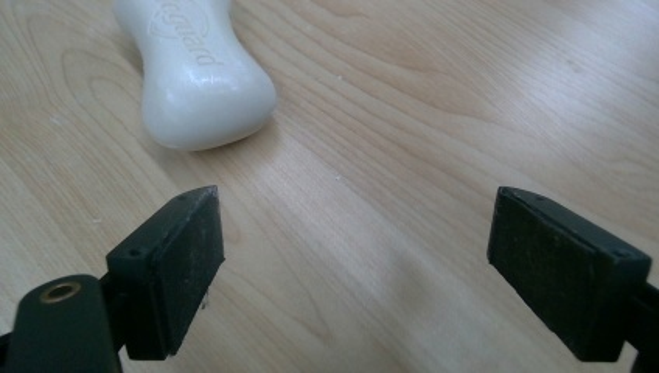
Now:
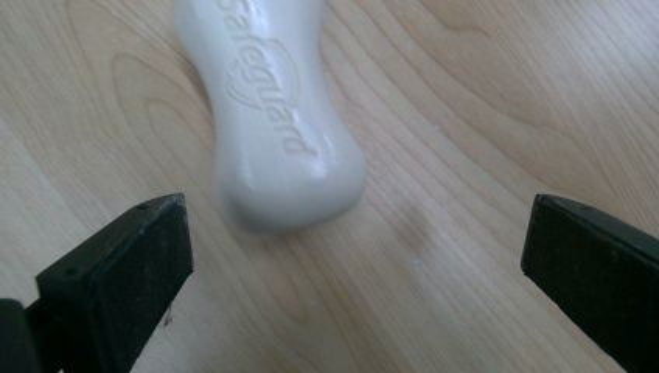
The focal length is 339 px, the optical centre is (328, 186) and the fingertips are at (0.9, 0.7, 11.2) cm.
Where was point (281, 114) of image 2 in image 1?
[194, 41]
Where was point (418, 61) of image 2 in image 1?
[317, 36]
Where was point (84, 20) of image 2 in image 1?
[41, 30]
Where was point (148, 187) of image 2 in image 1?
[87, 141]
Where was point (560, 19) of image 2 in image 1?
[421, 5]
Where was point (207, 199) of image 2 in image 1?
[141, 145]
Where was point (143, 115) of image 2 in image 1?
[87, 89]
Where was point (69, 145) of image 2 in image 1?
[15, 115]
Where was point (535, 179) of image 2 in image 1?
[431, 106]
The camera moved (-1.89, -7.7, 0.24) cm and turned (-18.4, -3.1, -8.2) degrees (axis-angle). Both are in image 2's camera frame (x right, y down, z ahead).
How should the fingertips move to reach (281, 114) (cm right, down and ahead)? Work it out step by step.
Match in image 1: (194, 41)
Lens distortion: small
Corrected for the turn = (194, 41) rotated by (18.4, 3.1, 8.2) degrees = (221, -131)
Parallax in y = -131 - 114 = -245 px
Pixels from centre = -131 - 186 = -317 px
Depth = (focal length * move down - pixels from centre * move ahead) / parallax = (339 * (-7.7) - (-317) * 0.24) / (-245) = (-2610.3 - (-76.08)) / (-245) = -2534.22 / (-245) = 10.3 cm
Right of the camera = (x - centre x) * depth / focal length = (281 - 328) * 10.3 / 339 = -1.4 cm
Down from the camera = (y - centre y) * depth / focal length = (114 - 186) * 10.3 / 339 = -2.2 cm
Offset = (right, down, depth) - fingertips = (-1.4, -2.2, 10.3) - (0.9, 0.7, 11.2) = (-2.3, -2.9, -0.9) cm
Between the fingers? no
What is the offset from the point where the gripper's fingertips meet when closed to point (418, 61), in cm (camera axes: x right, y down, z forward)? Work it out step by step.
Match in image 1: (317, 36)
Lens distortion: small
Corrected for the turn = (317, 36) rotated by (18.4, 3.1, 8.2) degrees = (371, -121)
Parallax in y = -121 - 61 = -182 px
Pixels from centre = -121 - 186 = -307 px
Depth = (focal length * move down - pixels from centre * move ahead) / parallax = (339 * (-7.7) - (-307) * 0.24) / (-182) = (-2610.3 - (-73.68)) / (-182) = -2536.62 / (-182) = 13.9 cm
Right of the camera = (x - centre x) * depth / focal length = (418 - 328) * 13.9 / 339 = 3.7 cm
Down from the camera = (y - centre y) * depth / focal length = (61 - 186) * 13.9 / 339 = -5.1 cm
Offset = (right, down, depth) - fingertips = (3.7, -5.1, 13.9) - (0.9, 0.7, 11.2) = (2.8, -5.8, 2.7) cm
Between the fingers? no
